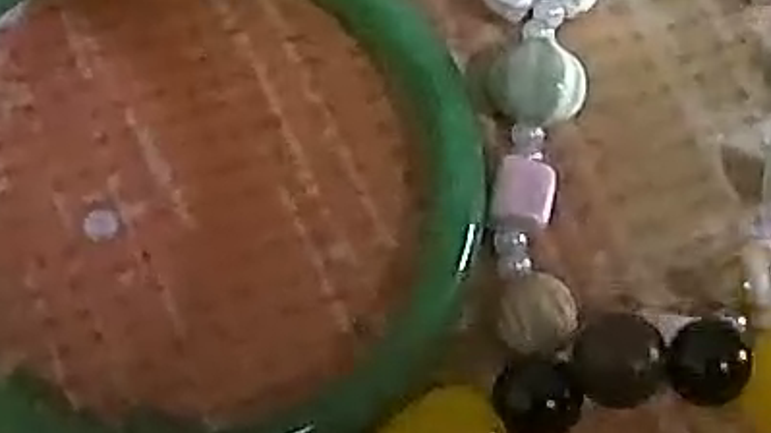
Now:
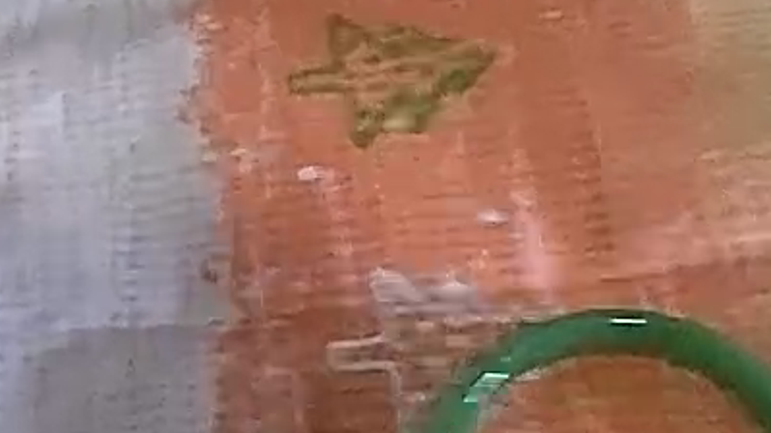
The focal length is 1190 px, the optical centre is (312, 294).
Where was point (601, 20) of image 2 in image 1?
out of view
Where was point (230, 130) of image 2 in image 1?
out of view
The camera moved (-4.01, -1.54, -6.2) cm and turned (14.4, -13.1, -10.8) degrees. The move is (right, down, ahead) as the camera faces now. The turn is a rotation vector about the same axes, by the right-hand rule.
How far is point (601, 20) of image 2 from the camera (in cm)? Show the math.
Match in image 1: out of view, so can't triangulate
Depth by eye ~ 25.9 cm
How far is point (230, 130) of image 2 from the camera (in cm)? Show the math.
Match in image 1: out of view, so can't triangulate
Depth by eye ~ 24.7 cm
